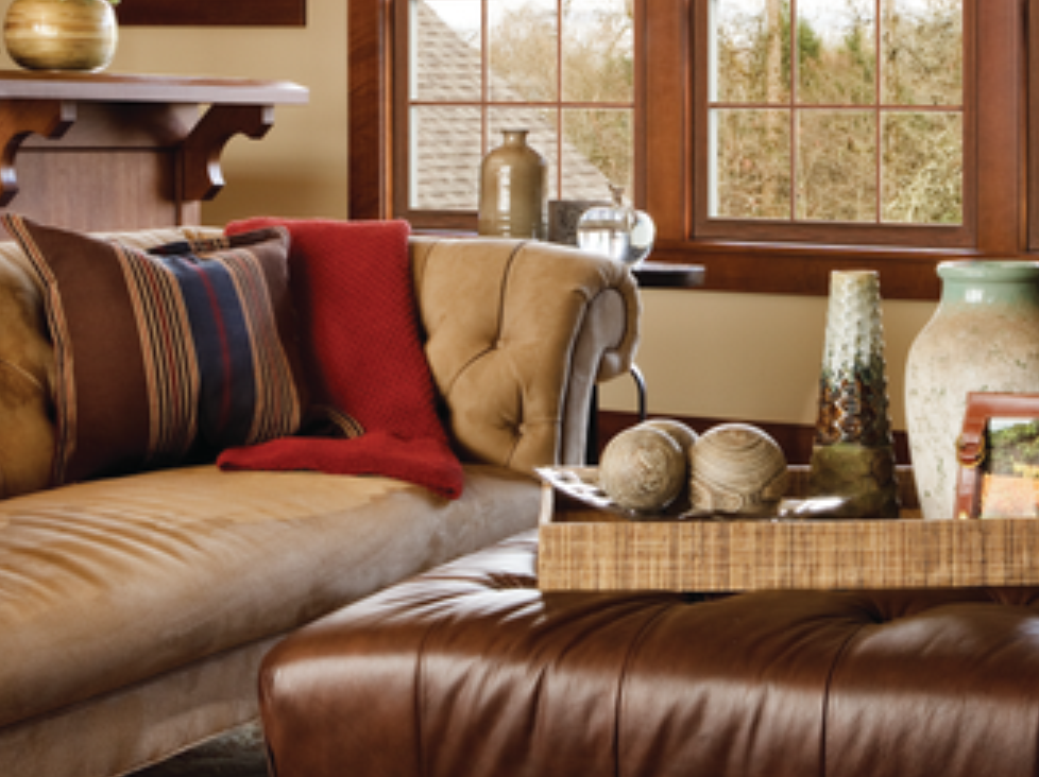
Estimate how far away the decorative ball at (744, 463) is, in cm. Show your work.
Opposite edges: (689, 468), (787, 468)
Real size ≈ 12.6 cm
Size in the image = 787 − 689 = 98 px
Focal length ≈ 1920 px
Depth = focal length × real size / size in the image = 1920 × 12.6 / 98 = 246.9 cm
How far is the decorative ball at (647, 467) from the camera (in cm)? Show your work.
Opposite edges: (597, 467), (688, 467)
Real size ≈ 11.5 cm
Size in the image = 688 − 597 = 91 px
Depth = focal length × real size / size in the image = 1920 × 11.5 / 91 = 242.6 cm
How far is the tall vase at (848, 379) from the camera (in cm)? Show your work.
Opposite edges: (835, 270), (857, 518)
Real size ≈ 32.3 cm
Size in the image = √((857 − 835)² + (518 − 270)²) = 249 px
Depth = focal length × real size / size in the image = 1920 × 32.3 / 249 = 249.1 cm
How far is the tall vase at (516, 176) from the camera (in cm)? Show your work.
Opposite edges: (515, 126), (512, 238)
Real size ≈ 29.2 cm
Size in the image = √((515 − 512)² + (238 − 126)²) = 112 px
Depth = focal length × real size / size in the image = 1920 × 29.2 / 112 = 500.6 cm
